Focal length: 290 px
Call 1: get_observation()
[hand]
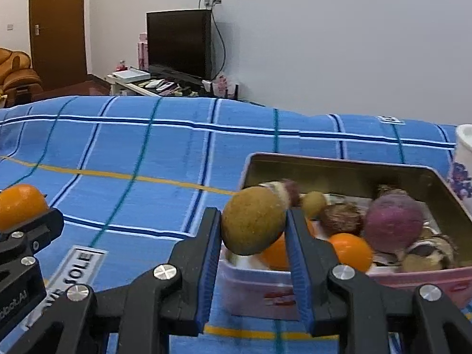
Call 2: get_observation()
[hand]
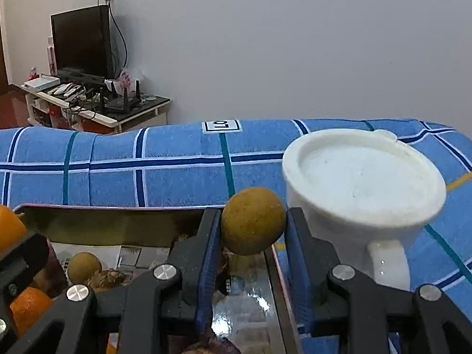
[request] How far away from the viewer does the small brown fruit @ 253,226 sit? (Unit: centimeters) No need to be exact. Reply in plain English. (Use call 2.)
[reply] About 11 cm.
